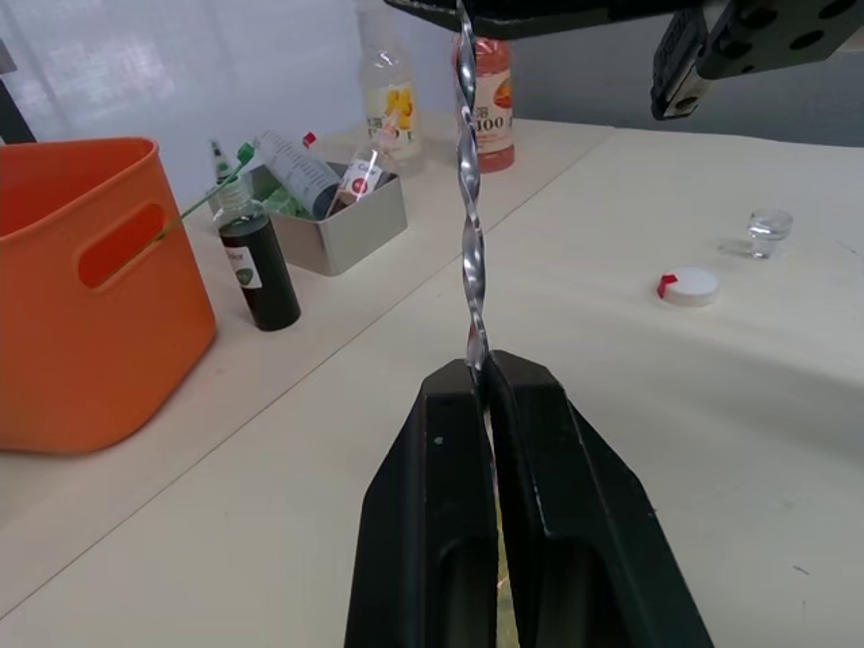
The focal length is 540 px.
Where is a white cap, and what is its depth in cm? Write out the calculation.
Position in the image: (689, 284)
Endpoints: (658, 286), (718, 286)
Size in the image = 718 − 658 = 60 px
Physical size ≈ 4.0 cm
Distance = focal length × physical size / size in the image = 540 × 4.0 / 60 = 36.0 cm
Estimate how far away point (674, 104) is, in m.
0.153
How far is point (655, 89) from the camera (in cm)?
15.9
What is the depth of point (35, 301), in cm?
27.1
